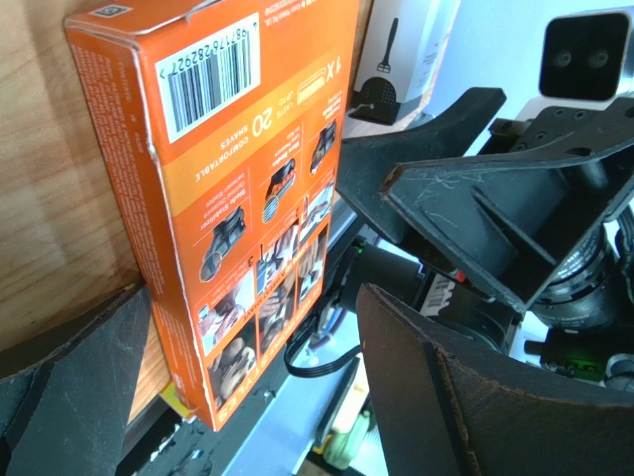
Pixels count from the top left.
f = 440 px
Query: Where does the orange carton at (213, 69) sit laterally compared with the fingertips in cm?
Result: left by 0.9 cm
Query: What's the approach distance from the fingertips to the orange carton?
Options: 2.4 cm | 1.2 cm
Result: 1.2 cm
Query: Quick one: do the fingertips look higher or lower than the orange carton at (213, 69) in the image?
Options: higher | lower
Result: lower
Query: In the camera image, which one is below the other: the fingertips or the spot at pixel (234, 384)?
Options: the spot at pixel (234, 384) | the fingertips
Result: the spot at pixel (234, 384)
